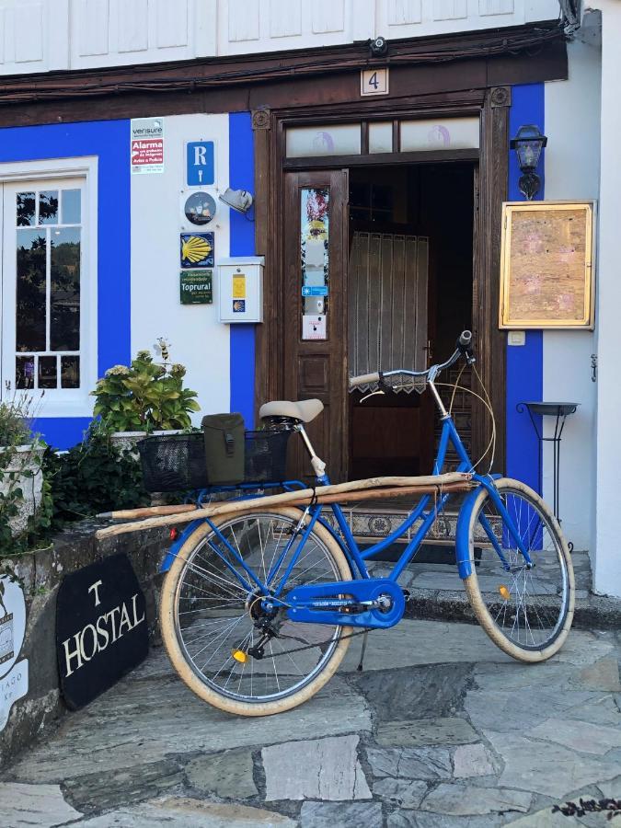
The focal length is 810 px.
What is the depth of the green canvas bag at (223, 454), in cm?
303.7
